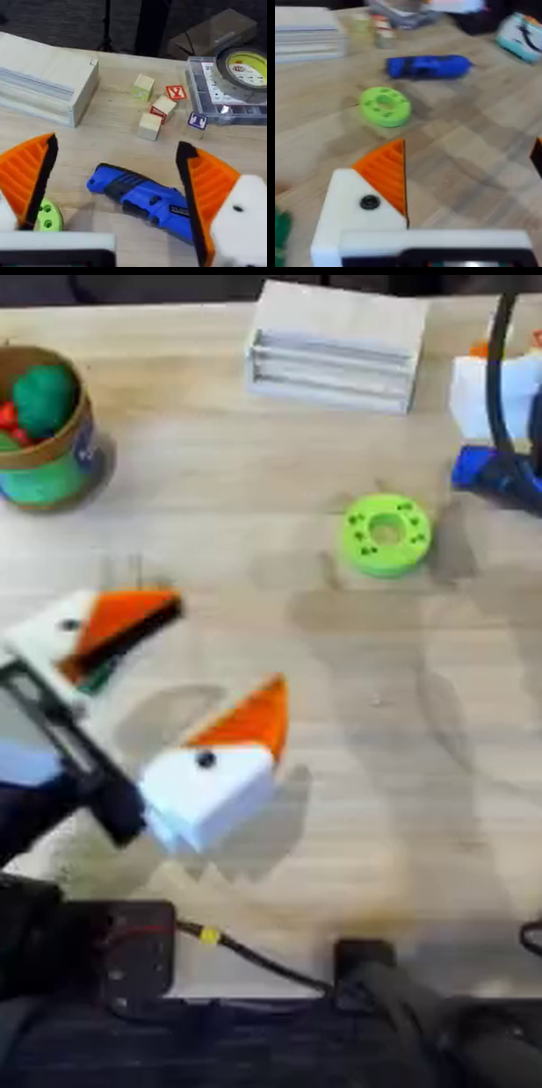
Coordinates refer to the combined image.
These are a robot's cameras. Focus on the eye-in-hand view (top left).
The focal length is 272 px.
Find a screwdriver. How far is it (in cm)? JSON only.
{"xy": [144, 199], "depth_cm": 33.9}
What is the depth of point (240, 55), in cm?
47.1
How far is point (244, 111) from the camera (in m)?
0.434
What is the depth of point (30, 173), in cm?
16.3
